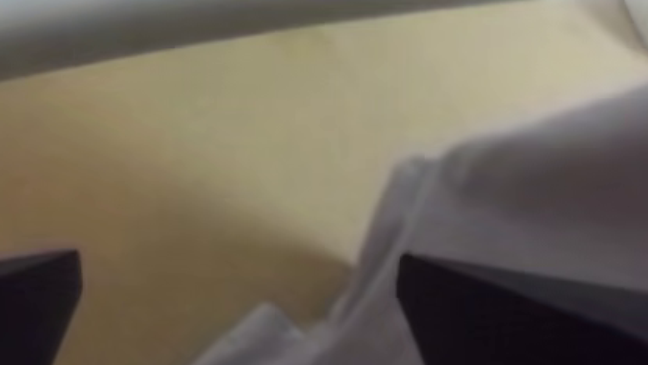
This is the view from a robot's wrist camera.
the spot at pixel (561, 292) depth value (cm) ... 7
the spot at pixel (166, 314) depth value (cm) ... 25
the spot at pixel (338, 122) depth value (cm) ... 34
